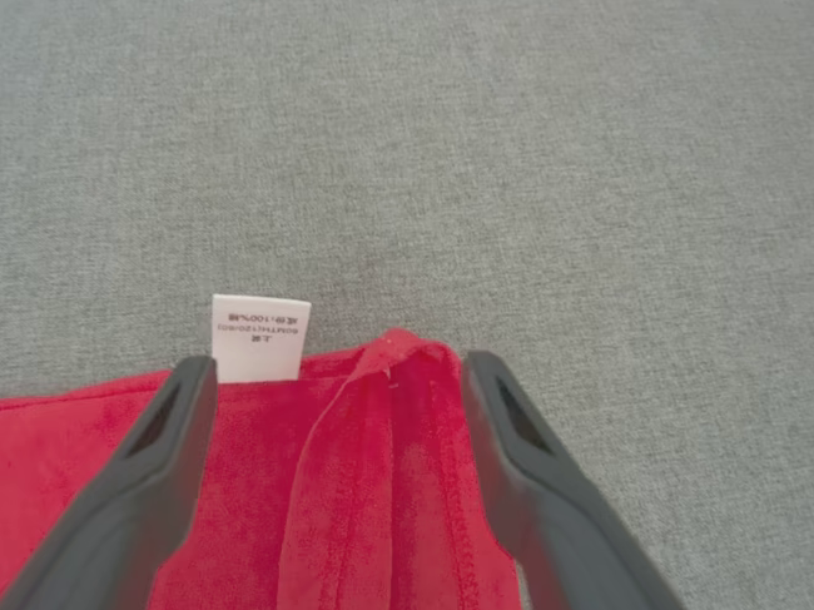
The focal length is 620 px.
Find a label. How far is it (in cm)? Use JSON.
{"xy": [262, 335], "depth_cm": 17.2}
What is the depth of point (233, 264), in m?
0.203
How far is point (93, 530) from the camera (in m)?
0.073
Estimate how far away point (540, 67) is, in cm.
24.3
